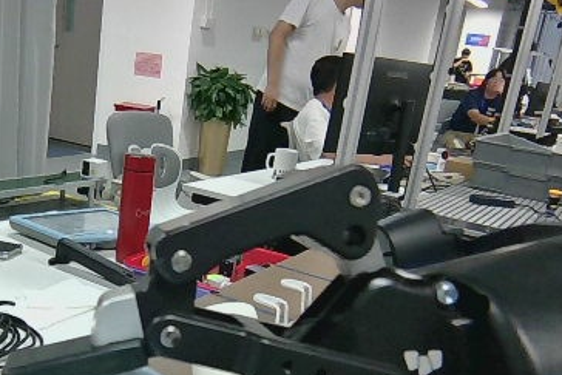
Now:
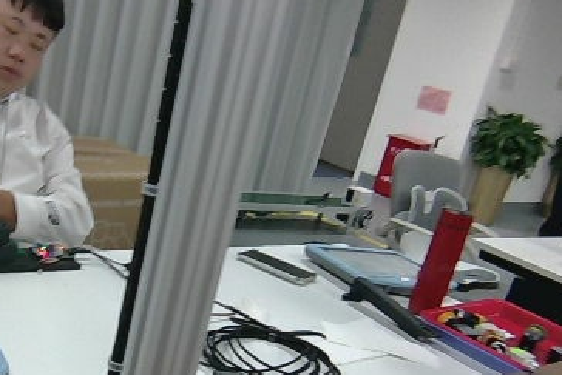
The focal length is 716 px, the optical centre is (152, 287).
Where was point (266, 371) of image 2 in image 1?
out of view
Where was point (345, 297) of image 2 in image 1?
[51, 261]
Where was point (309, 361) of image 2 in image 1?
[5, 332]
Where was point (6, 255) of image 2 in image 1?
out of view
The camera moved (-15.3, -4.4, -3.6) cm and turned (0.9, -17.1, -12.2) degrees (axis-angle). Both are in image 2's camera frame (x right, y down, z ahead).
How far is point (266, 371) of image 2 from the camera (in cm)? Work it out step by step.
Same point in image 1: out of view, so can't triangulate
Estimated depth ≈ 105.4 cm
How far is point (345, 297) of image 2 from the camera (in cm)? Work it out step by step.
Same point in image 1: (51, 261)
Lens distortion: small
Corrected for the turn = (51, 261) rotated by (-0.9, 17.1, 12.2) degrees = (271, 274)
Shift in x = 271 − 345 = -74 px
Pixels from centre = 271 − 152 = 119 px
Depth = (focal length × move right − pixels from centre × move ahead) ÷ shift = (716 × (-15.3) − 119 × (-3.6)) ÷ (-74) = (-10954.8 − (-428.4)) ÷ (-74) = -10526.4 ÷ (-74) = 142.2 cm
